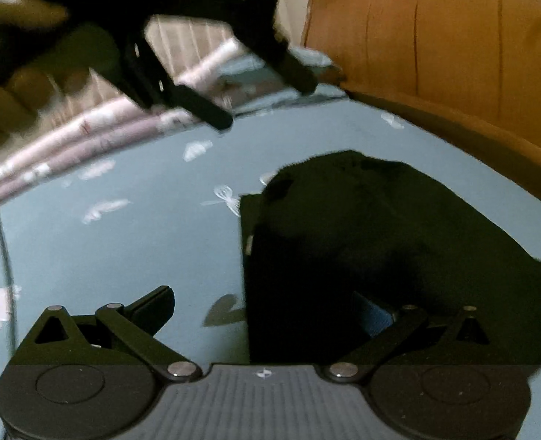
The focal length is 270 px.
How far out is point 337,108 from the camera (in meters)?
0.79

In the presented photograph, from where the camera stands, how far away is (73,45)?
87mm

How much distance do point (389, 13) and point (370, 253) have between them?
712 mm

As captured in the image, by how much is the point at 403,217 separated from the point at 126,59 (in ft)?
0.81

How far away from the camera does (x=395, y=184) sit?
0.870ft

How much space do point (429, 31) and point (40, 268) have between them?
0.88 meters

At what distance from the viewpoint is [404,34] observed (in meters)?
0.49

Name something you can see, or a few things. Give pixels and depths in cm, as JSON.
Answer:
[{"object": "bed", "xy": [107, 245], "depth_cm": 34.9}, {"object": "black garment", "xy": [365, 238], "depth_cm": 21.6}]

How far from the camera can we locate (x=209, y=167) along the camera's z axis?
526 mm

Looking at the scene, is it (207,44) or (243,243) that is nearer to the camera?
(243,243)

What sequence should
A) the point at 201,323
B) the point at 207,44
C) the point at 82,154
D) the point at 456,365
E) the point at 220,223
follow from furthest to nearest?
the point at 207,44, the point at 82,154, the point at 220,223, the point at 201,323, the point at 456,365

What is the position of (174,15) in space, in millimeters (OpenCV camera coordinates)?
(-48, -103, 103)

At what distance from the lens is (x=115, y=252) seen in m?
0.33

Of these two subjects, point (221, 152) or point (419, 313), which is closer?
point (419, 313)

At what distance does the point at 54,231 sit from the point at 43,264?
0.431 feet

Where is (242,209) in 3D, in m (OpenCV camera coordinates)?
(-0.035, -0.013, 0.338)

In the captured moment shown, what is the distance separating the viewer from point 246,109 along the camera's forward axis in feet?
3.04

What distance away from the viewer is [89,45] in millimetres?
94
